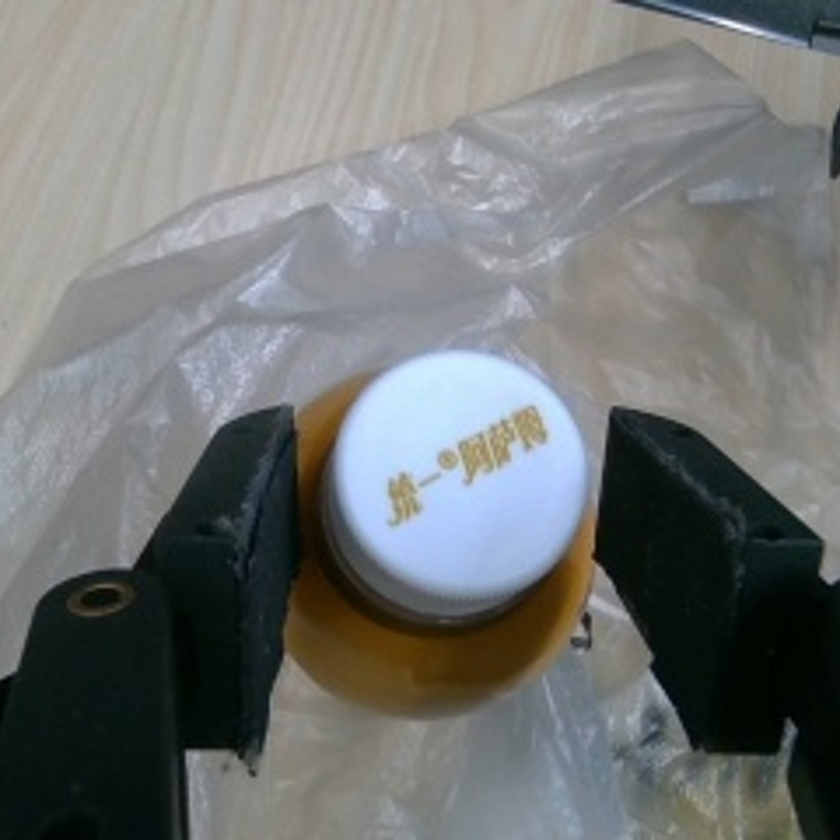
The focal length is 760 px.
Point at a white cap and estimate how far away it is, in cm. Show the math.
Position in the image: (453, 481)
Opposite edges: (340, 429), (569, 543)
Span in the image = √((569 - 340)² + (543 - 429)²) = 256 px
True span ≈ 2.7 cm
Depth = focal length · true span / span in the image = 760 · 2.7 / 256 = 8.0 cm
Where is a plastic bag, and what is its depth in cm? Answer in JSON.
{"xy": [582, 236], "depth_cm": 26.9}
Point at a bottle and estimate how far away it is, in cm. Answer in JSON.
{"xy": [442, 579], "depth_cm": 7.8}
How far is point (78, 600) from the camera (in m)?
0.067
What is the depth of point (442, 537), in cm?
7.9
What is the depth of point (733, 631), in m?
0.071
